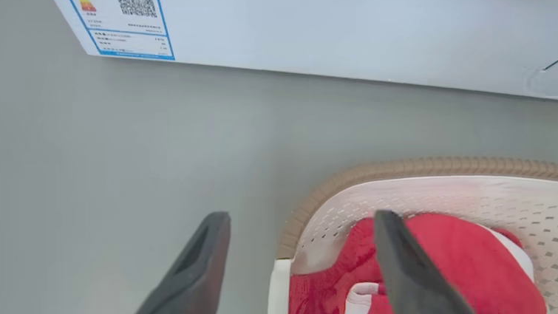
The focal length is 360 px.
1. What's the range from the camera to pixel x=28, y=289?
Roughly 29.7 centimeters.
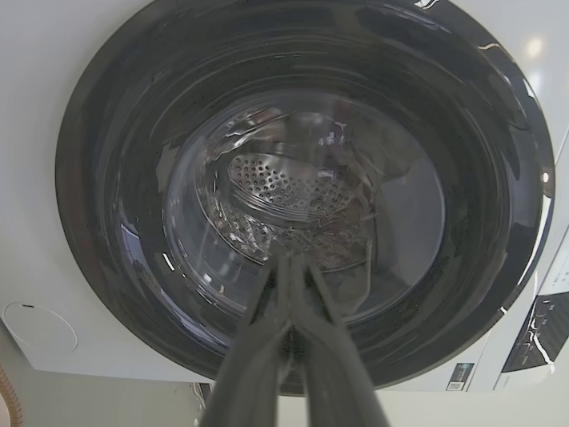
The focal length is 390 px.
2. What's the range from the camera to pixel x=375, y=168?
Roughly 37.5 centimeters.
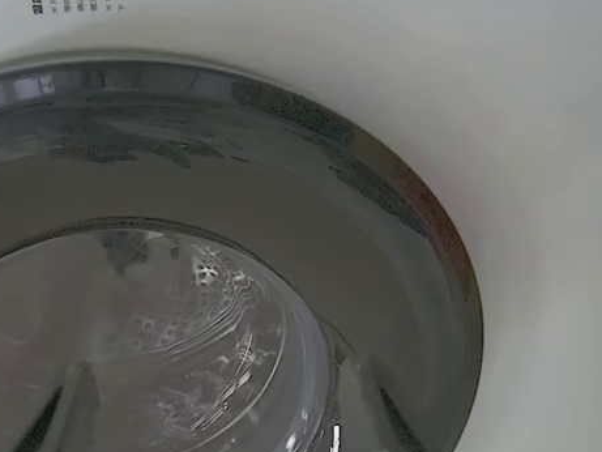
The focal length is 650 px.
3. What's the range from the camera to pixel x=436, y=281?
Roughly 34.6 centimeters.
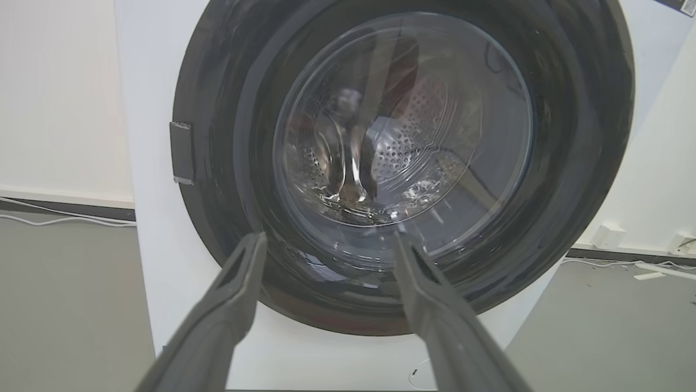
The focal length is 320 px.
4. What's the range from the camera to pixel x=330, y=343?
Roughly 46.2 centimeters.
